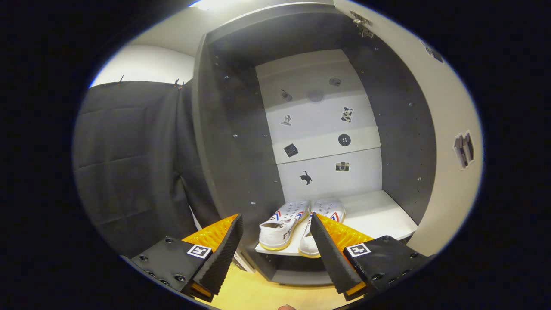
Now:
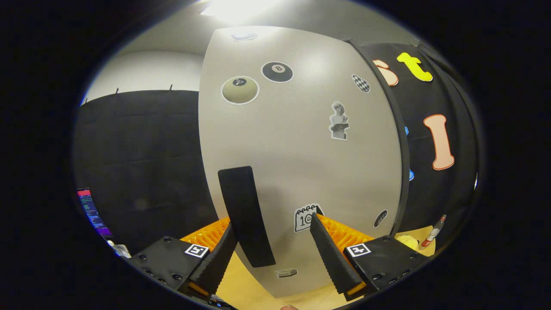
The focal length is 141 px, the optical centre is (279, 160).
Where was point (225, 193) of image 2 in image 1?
moved
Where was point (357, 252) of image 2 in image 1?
on the gripper
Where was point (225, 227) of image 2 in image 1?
on the gripper
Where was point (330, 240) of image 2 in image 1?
on the gripper
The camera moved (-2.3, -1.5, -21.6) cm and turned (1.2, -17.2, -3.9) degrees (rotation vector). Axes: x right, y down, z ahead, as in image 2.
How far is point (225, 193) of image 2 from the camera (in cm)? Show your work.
Match in image 1: it moved, so can't triangulate
Estimated depth ≈ 11.5 cm
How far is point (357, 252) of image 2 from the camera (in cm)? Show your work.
Match in image 1: it moves with the camera, so can't triangulate
Estimated depth ≈ 5.8 cm
